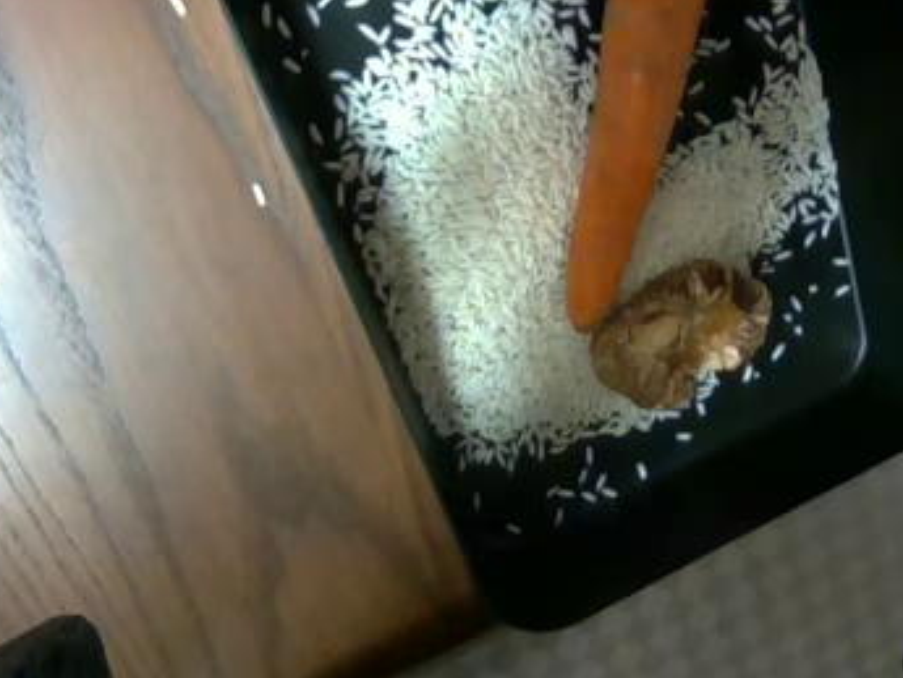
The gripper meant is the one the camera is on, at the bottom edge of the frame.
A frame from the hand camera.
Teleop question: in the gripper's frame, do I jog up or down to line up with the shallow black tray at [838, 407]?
Down
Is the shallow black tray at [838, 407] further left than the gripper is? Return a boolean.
False
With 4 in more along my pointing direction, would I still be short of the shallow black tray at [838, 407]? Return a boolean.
True
